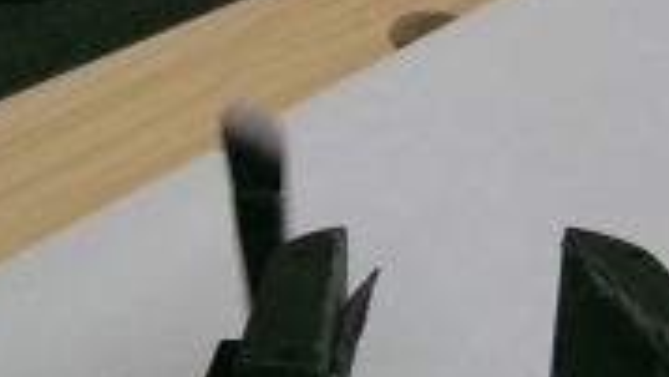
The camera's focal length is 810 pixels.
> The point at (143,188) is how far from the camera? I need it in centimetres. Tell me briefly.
Relative to the camera, the point at (143,188) sits at a depth of 29.6cm.
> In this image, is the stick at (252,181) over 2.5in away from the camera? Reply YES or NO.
YES
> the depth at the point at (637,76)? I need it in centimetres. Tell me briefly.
The distance from the camera to the point at (637,76) is 37.1cm.
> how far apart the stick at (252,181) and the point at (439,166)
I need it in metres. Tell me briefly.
Measured point to point, the stick at (252,181) and the point at (439,166) are 0.223m apart.
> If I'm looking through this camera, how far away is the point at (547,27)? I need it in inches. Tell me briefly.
Relative to the camera, the point at (547,27) sits at a depth of 15.5in.
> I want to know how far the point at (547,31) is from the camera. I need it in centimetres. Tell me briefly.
The depth of the point at (547,31) is 39.0cm.
